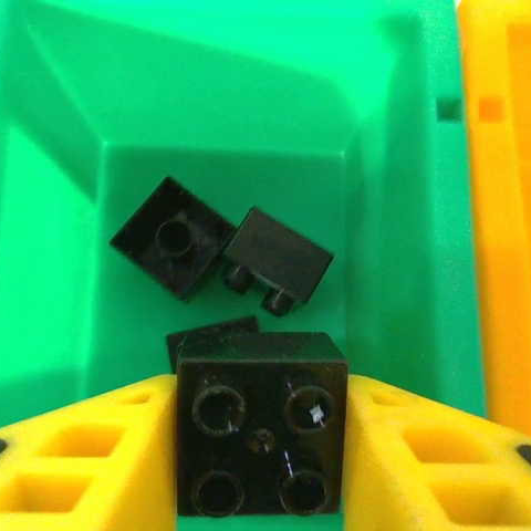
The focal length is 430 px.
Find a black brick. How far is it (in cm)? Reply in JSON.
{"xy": [260, 409], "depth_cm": 7.9}
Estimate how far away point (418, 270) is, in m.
0.10
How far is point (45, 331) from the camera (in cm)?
12.6
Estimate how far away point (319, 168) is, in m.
0.18
